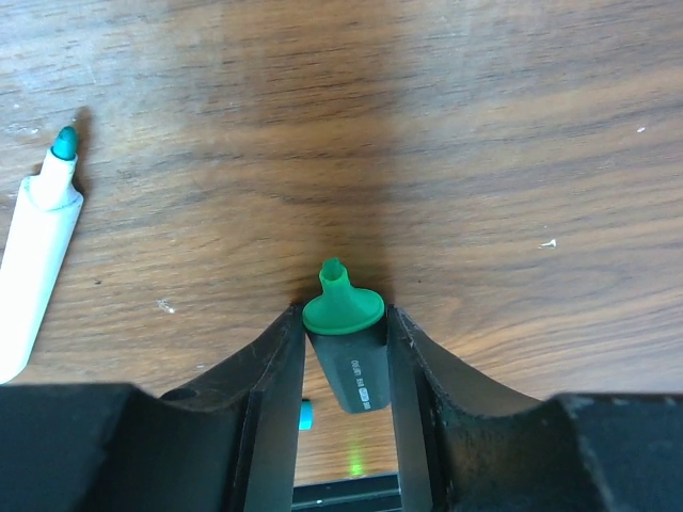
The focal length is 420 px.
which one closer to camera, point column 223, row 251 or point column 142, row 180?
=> point column 142, row 180
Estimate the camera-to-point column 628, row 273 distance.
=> 157 millimeters
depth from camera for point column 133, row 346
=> 154 millimeters
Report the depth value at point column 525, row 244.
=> 138 millimeters
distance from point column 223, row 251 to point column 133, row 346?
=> 61 millimeters
